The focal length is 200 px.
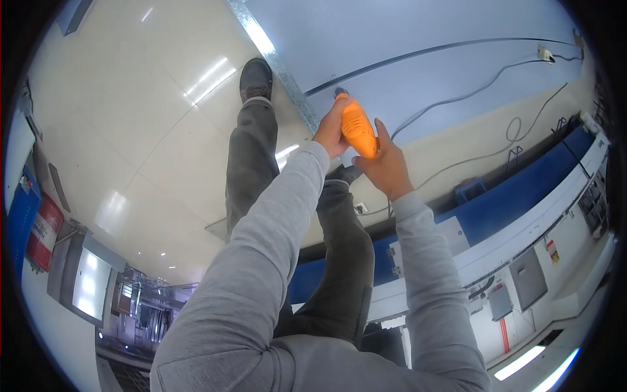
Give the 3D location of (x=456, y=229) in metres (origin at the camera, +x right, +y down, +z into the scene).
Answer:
(0.847, 0.238, 0.982)

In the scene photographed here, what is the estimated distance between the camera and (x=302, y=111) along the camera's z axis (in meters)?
0.69

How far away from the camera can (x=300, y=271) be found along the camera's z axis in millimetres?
1330

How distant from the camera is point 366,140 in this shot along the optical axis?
37.6 centimetres

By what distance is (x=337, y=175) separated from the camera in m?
0.92

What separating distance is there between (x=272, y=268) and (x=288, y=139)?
63.9 centimetres

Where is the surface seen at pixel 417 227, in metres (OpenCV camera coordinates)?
(0.181, 0.067, 0.321)

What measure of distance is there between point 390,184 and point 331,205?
0.49 metres

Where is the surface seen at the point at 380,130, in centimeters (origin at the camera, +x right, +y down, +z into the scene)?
(13.4, -12.5, 39.4)

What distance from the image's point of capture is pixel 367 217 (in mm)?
1220

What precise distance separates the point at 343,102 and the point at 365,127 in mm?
75

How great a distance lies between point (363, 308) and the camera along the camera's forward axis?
0.48 metres

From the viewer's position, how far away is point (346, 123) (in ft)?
1.30

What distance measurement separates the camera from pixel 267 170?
495 millimetres

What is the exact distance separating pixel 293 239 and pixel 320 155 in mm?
173

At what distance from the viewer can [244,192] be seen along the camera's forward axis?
1.347 ft

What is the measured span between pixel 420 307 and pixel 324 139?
373 millimetres
